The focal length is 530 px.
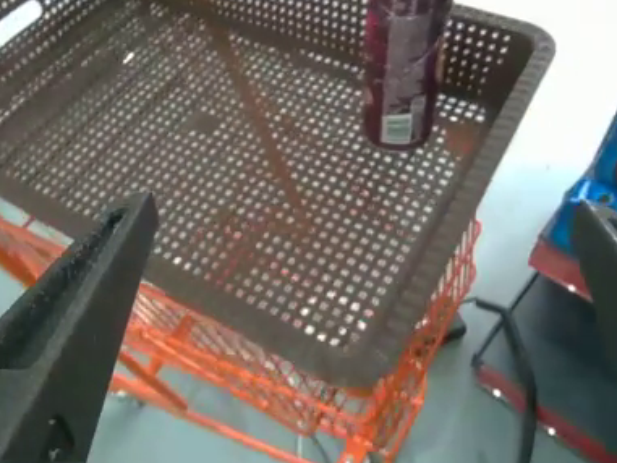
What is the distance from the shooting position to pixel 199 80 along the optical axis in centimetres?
57.1

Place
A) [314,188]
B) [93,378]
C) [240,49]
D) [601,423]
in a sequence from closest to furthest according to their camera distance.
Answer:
[93,378] < [314,188] < [240,49] < [601,423]

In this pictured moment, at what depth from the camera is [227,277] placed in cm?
43.5

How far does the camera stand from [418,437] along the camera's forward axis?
1099 mm

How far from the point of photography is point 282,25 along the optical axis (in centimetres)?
58.0

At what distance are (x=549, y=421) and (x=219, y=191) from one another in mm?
936

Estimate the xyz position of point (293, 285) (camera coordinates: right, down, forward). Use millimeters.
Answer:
(-12, 44, 426)

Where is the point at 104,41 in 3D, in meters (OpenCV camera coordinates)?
(-0.235, -0.219, 0.618)

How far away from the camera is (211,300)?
0.347 meters

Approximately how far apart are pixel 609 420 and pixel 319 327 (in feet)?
3.079

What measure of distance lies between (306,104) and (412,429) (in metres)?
0.825

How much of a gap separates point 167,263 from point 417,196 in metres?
0.219

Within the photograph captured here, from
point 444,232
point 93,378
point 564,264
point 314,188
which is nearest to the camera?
point 93,378

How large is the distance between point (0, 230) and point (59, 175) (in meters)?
0.091

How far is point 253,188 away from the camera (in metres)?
0.482

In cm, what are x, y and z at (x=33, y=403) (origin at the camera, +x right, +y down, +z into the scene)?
(-3.8, 2.4, 7.3)

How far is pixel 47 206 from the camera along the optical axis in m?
0.408

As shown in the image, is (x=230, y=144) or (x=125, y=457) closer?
(x=230, y=144)

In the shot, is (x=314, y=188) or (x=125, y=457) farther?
(x=125, y=457)

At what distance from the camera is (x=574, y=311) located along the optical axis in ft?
3.811

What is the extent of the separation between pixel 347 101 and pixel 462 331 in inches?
31.98

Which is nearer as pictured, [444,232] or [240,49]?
[444,232]

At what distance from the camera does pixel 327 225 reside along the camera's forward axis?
1.485 feet
